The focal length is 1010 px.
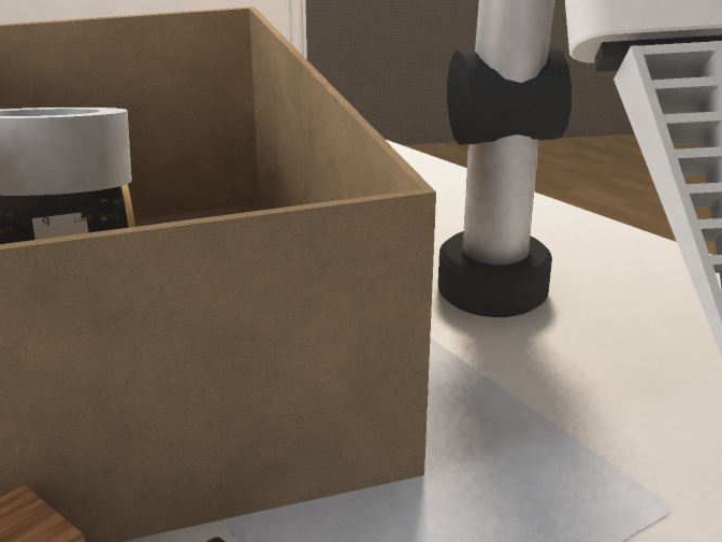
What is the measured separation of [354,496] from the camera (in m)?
0.541

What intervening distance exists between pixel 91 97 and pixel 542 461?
447 millimetres

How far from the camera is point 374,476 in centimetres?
54.5

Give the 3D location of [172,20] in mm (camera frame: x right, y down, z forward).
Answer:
(-144, -191, 775)

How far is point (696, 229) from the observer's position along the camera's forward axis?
0.352 m

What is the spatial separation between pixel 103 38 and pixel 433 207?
0.393 meters

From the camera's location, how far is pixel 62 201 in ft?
2.312

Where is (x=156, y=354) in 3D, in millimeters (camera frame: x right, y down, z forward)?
(-95, 39, 468)

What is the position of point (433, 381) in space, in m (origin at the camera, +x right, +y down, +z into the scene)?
(0.046, 0.070, 0.637)

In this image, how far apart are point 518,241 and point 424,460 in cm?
20.6

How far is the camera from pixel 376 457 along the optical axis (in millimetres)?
540

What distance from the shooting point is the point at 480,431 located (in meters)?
0.591

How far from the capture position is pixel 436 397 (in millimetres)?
622

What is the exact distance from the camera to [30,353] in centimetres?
44.8

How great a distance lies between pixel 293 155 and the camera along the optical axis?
2.361 ft

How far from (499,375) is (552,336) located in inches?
2.53

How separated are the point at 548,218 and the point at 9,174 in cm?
43.8
